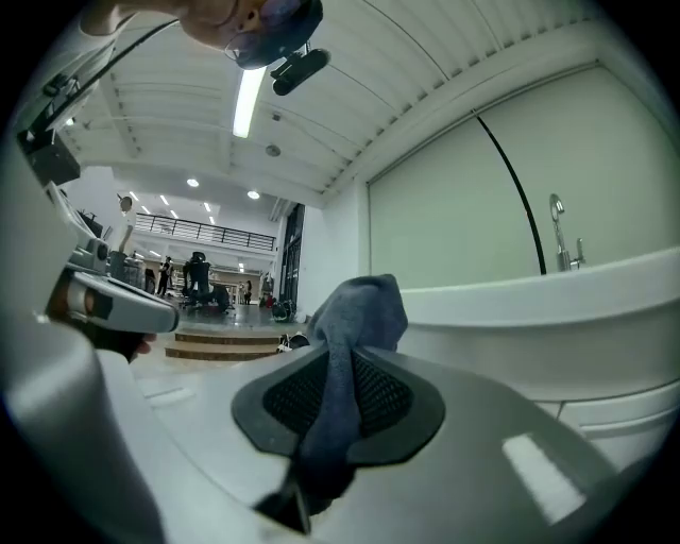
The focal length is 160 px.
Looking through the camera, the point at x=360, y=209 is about 215.9 centimetres away.
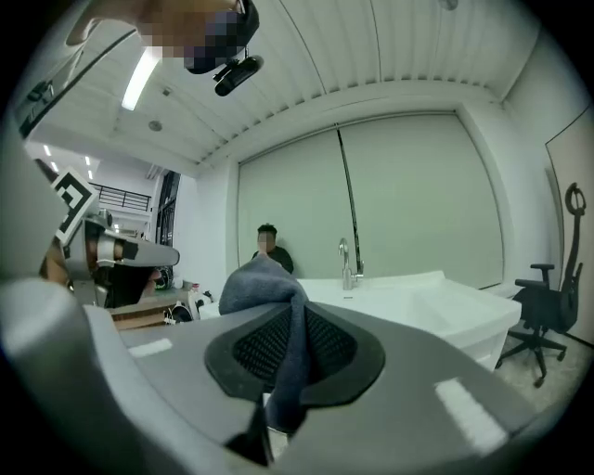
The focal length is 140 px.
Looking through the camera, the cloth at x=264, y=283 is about 10.1 centimetres away.
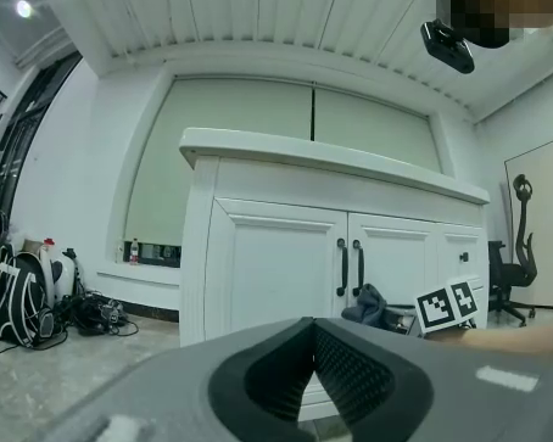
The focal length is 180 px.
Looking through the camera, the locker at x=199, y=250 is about 33.9 centimetres away.
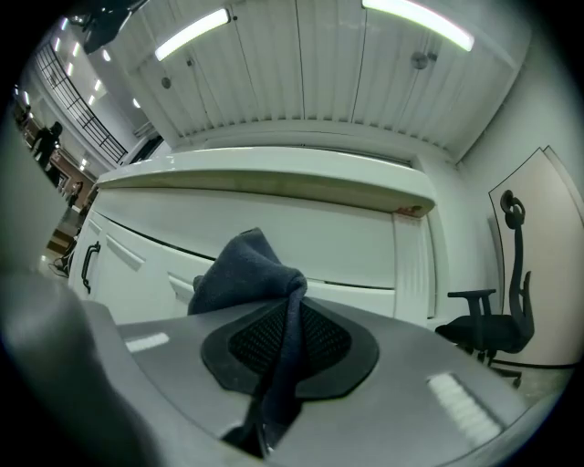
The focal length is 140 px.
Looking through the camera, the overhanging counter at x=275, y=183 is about 14.6 centimetres away.
